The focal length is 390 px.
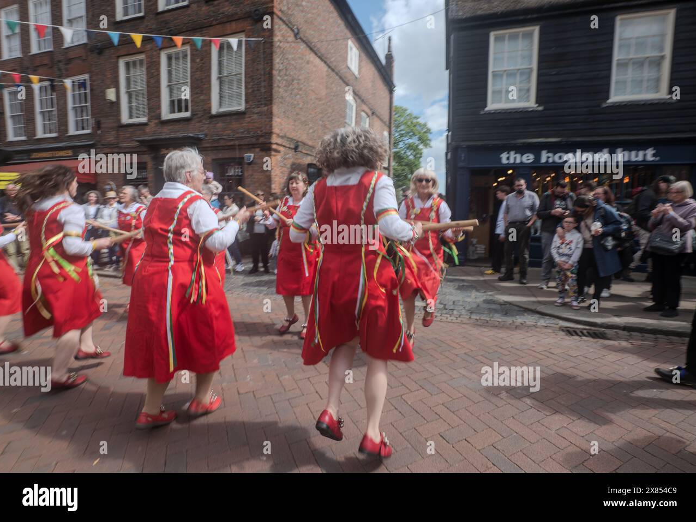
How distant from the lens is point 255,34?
452 inches

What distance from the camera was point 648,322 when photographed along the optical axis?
201 inches

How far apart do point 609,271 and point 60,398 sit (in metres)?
6.62

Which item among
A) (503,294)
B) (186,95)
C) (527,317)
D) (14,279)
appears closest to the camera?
(14,279)

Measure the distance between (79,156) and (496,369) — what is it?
17.0m

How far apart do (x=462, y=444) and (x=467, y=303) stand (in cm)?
399

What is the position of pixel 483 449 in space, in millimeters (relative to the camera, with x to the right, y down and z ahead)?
(849, 1184, 2445)

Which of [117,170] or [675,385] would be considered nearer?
[675,385]

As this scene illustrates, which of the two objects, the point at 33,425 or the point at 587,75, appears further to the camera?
the point at 587,75

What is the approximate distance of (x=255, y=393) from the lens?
3.21 meters

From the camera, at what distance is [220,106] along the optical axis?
12.5m

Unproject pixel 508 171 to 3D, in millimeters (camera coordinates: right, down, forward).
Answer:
(4316, -2424, 10482)

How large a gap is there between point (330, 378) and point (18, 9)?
22635mm

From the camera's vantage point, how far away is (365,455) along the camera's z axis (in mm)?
2117

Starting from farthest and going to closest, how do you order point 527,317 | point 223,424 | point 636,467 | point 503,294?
point 503,294 > point 527,317 > point 223,424 > point 636,467

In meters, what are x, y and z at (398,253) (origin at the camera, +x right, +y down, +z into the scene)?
(0.34, -0.05, 2.60)

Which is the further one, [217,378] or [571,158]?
[571,158]

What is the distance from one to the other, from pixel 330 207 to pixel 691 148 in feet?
35.0

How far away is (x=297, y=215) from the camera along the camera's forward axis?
259 cm

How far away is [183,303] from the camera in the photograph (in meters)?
2.52

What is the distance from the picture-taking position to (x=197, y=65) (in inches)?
490

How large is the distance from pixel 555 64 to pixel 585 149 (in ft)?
7.48

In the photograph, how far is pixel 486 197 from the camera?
37.9ft
